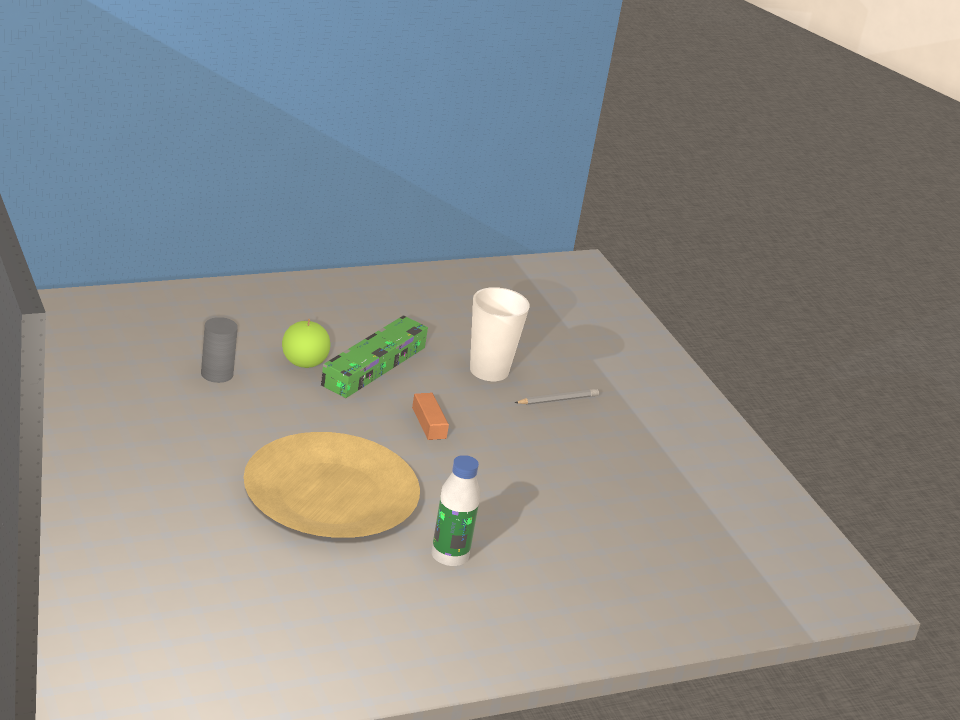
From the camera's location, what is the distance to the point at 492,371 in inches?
102.06

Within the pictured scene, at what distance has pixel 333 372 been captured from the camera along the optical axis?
250.7cm

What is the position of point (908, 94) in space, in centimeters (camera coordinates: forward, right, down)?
(544.3, 126.2, -78.2)

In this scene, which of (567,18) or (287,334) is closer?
(287,334)

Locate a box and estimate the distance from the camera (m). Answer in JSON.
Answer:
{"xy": [373, 356], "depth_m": 2.544}

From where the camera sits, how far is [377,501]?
2.320 meters

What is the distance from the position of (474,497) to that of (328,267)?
82.7cm

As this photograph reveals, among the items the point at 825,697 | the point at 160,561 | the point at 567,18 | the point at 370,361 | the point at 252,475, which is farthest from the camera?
the point at 825,697

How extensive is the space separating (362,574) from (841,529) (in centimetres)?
156.1

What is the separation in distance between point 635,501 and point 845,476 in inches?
54.12

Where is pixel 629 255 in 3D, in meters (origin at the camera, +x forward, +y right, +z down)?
(4.335, 0.351, -0.245)

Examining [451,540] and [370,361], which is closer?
[451,540]

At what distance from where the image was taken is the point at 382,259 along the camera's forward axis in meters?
2.956

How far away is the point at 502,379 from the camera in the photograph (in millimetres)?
2610

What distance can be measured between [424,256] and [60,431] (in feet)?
2.670

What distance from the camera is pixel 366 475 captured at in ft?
7.754

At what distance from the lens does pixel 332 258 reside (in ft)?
9.574

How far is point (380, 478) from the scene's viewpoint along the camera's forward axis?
2.357m

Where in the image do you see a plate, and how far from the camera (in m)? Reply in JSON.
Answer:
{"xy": [331, 484], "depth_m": 2.336}
